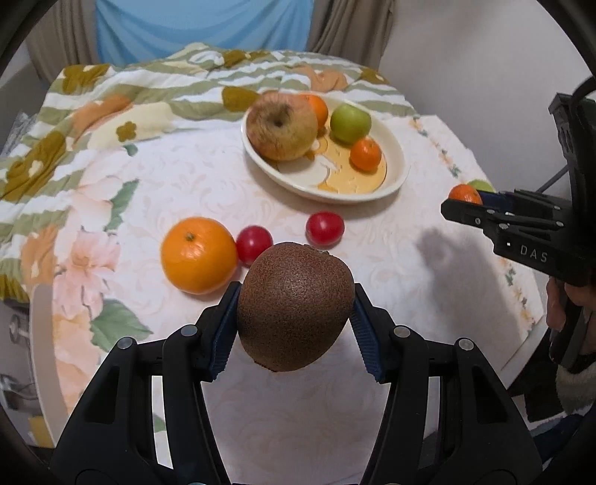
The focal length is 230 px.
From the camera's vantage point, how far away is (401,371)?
5.3cm

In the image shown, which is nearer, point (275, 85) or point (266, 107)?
point (266, 107)

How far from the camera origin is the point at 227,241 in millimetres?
157

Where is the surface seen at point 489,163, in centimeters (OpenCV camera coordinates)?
(74.5, -24.6, 62.5)

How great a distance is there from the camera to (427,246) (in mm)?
225

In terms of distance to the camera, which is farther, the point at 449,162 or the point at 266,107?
the point at 449,162

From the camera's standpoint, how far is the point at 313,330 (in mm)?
87

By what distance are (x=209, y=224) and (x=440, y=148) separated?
39.9cm

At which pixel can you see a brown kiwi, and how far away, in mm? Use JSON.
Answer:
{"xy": [294, 306], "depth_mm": 87}

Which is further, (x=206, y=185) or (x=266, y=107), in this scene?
(x=206, y=185)

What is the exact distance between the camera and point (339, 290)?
0.096 metres

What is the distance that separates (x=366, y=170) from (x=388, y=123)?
19.2cm

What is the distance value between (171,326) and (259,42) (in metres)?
1.510

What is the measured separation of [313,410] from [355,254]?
0.465 feet

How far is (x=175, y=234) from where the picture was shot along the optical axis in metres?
0.141

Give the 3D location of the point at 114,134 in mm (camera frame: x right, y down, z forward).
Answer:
(-503, -259, 445)

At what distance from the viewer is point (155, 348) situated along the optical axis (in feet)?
0.208

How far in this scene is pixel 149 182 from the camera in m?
0.213
